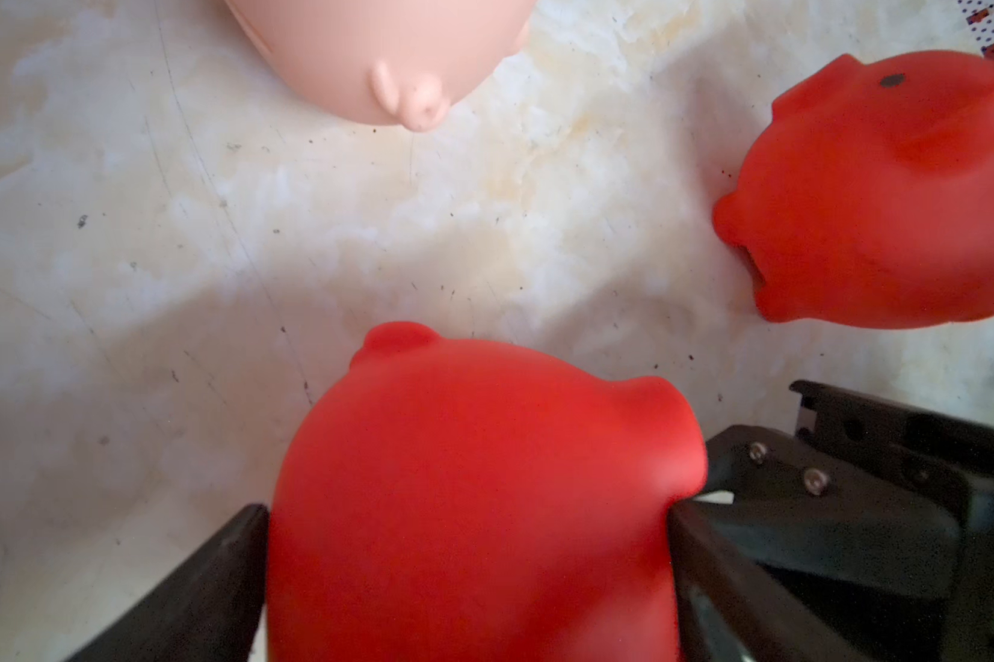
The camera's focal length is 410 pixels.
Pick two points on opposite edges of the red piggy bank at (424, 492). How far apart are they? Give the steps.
Actual size ≈ 9.3 cm
Opposite edges: (275, 492), (697, 492)
Apparent size = 697 − 275 = 422 px
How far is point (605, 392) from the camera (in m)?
0.099
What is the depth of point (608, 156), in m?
0.211
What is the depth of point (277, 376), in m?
0.148
